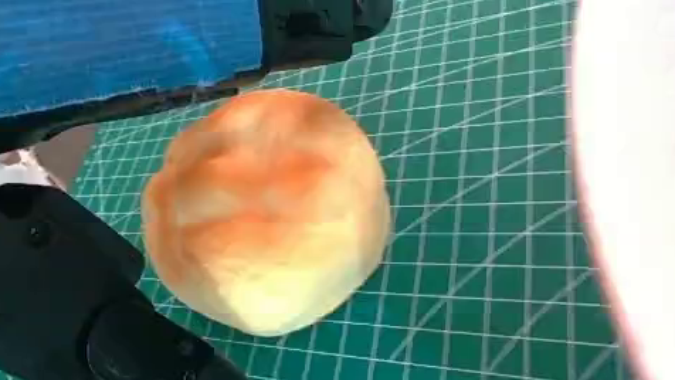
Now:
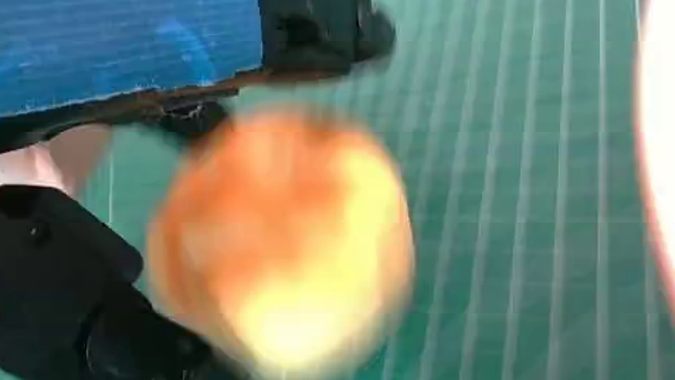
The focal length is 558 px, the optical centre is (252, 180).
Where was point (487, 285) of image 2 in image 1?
[465, 238]
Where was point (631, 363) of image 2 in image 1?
[597, 298]
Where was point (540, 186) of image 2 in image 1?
[512, 142]
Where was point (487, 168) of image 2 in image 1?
[462, 128]
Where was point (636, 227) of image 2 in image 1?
hidden
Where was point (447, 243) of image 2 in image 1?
[427, 201]
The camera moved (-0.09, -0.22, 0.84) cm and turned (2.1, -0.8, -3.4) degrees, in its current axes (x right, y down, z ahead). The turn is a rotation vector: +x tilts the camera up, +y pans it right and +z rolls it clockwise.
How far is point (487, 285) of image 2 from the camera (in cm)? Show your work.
Match in image 1: (465, 238)
Lens distortion: small
With the camera's turn undone = (465, 238) rotated by (-2.1, 0.8, 3.4) degrees = (471, 272)
Parallax in x = 471 - 487 = -16 px
Pixels from centre = 471 - 252 = 219 px
Depth = (focal length * move right - pixels from centre * move ahead) / parallax = (558 * (-0.09) - 219 * 0.84) / (-16) = (-50.22 - 183.96) / (-16) = -234.18 / (-16) = 14.6 cm
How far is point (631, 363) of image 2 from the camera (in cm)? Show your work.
Match in image 1: (597, 298)
Lens distortion: small
With the camera's turn undone = (597, 298) rotated by (-2.1, 0.8, 3.4) degrees = (603, 342)
Parallax in x = 603 - 631 = -28 px
Pixels from centre = 603 - 252 = 351 px
Depth = (focal length * move right - pixels from centre * move ahead) / parallax = (558 * (-0.09) - 351 * 0.84) / (-28) = (-50.22 - 294.84) / (-28) = -345.06 / (-28) = 12.3 cm
